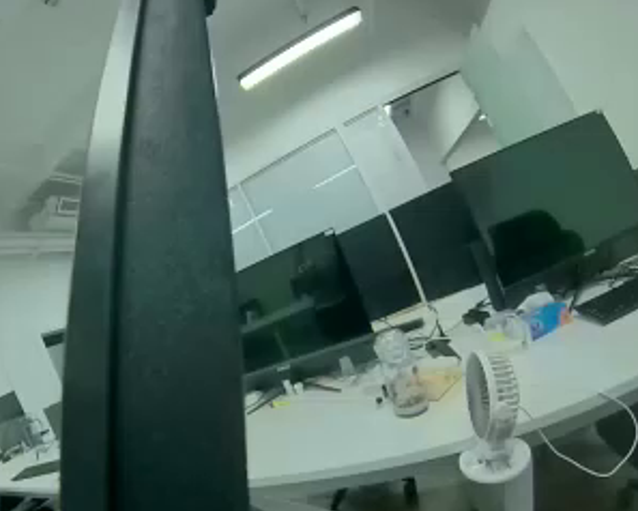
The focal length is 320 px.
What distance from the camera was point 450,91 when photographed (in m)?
3.42

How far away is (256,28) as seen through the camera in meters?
3.12

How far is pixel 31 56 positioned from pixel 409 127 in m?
3.45

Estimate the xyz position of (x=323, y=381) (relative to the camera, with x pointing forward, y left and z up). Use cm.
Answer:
(109.0, -3.1, -42.2)

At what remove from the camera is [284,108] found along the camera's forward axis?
141.82 inches

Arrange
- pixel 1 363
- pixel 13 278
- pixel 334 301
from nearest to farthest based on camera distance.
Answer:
pixel 334 301 < pixel 1 363 < pixel 13 278

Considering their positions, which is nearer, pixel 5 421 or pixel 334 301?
pixel 334 301

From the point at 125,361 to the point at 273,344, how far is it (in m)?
1.04

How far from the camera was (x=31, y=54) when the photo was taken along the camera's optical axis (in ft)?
5.85

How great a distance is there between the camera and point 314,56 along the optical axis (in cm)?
356.1

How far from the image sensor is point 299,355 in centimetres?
104.1

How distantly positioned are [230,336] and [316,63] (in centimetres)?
407.9

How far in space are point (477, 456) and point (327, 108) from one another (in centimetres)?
355.4

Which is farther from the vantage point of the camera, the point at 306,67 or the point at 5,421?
the point at 306,67

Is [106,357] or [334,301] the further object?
[334,301]

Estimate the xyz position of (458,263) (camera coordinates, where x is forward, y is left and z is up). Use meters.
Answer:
(1.272, -0.517, -0.016)

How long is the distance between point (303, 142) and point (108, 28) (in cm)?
214.8

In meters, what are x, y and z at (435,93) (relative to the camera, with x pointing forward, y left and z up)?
(3.435, -1.236, 1.634)

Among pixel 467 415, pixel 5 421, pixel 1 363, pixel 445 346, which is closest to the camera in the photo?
pixel 467 415

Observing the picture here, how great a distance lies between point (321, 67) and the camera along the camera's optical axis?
3547 mm

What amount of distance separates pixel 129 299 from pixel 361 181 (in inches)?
138.94

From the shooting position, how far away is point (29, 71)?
6.123 feet

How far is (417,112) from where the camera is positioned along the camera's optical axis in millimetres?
3459
